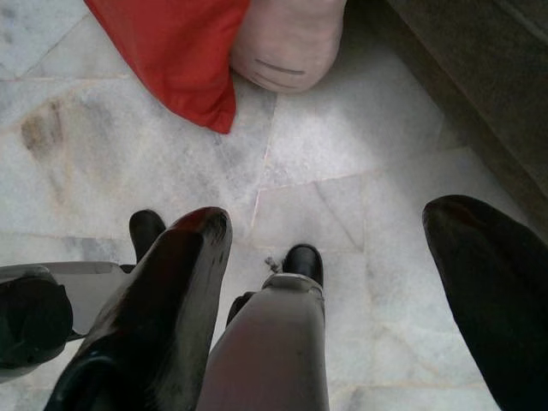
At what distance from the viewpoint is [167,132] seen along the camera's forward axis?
0.660 meters

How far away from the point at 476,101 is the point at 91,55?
2.229 feet

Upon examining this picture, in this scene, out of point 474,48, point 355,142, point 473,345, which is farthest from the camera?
point 355,142

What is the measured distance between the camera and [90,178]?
68.9 cm

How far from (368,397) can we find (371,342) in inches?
4.29

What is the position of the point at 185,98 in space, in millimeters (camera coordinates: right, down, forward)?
(-128, -150, 517)

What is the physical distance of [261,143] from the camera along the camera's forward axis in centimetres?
63.6

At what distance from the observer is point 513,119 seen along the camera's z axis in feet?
1.061

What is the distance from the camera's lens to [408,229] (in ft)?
1.965

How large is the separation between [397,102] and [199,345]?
608 millimetres

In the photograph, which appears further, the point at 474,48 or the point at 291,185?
the point at 291,185

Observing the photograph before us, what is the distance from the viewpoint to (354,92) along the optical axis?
0.604 meters

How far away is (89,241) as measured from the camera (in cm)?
69.7

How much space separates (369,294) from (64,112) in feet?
2.262

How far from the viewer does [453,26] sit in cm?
30.3

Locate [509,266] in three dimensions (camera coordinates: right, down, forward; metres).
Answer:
(0.045, 0.013, 0.064)

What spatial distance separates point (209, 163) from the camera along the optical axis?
65.3cm

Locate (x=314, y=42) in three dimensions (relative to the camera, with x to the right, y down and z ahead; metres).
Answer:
(0.053, -0.190, 0.417)

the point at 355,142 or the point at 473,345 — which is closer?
the point at 473,345

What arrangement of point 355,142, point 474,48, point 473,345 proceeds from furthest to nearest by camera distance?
1. point 355,142
2. point 474,48
3. point 473,345

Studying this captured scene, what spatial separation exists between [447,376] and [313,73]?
0.569m

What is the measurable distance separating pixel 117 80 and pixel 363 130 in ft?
1.570
